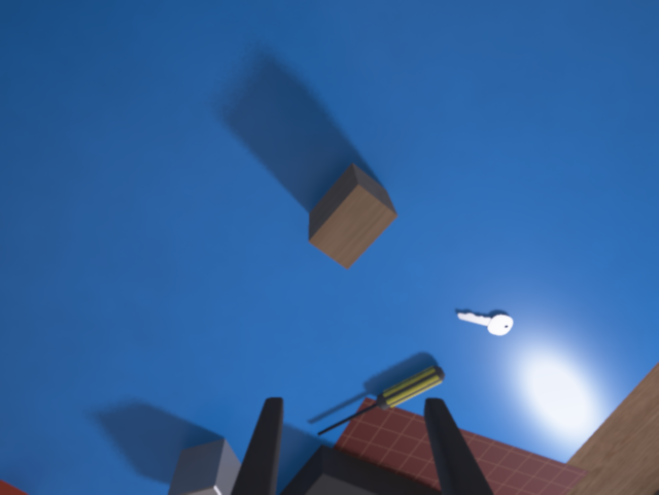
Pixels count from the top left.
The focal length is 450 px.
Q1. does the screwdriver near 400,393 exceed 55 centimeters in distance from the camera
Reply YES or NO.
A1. NO.

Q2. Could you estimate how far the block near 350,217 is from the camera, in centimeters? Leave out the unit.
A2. 28.1

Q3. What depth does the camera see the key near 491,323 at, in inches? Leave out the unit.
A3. 14.8

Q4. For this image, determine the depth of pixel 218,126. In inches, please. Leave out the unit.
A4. 11.9

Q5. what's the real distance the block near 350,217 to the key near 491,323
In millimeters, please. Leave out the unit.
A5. 176

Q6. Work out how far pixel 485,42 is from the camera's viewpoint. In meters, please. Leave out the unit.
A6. 0.284

